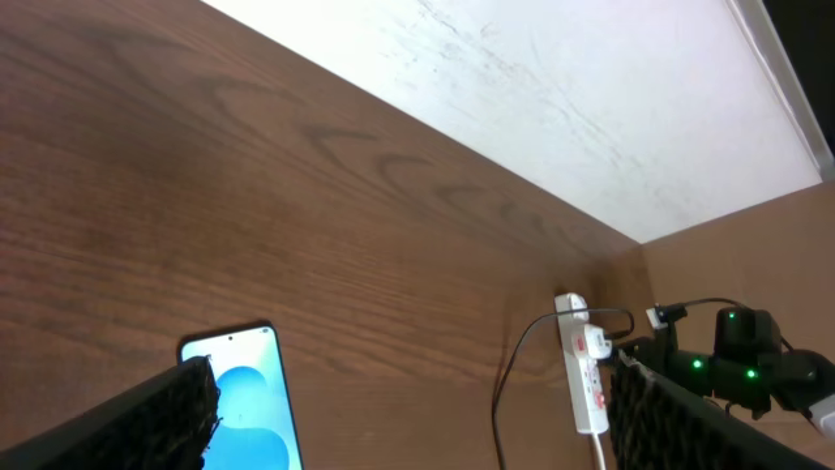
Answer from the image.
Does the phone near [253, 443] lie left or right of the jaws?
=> left
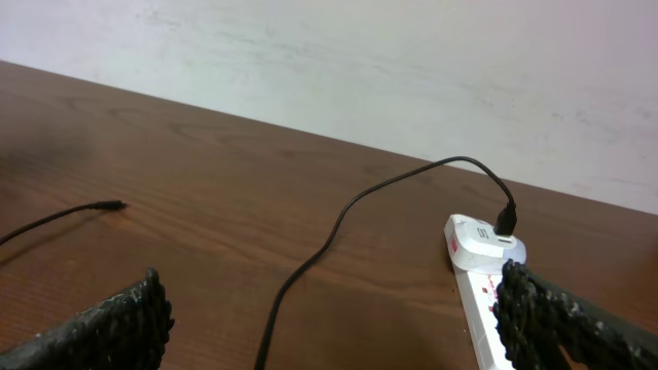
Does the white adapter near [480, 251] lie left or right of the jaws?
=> right
